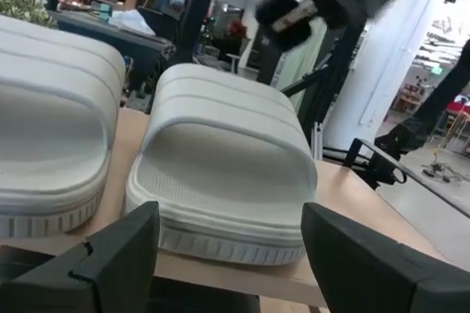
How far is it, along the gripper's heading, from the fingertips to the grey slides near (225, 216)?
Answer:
1.4 in
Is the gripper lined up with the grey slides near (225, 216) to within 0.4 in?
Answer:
no
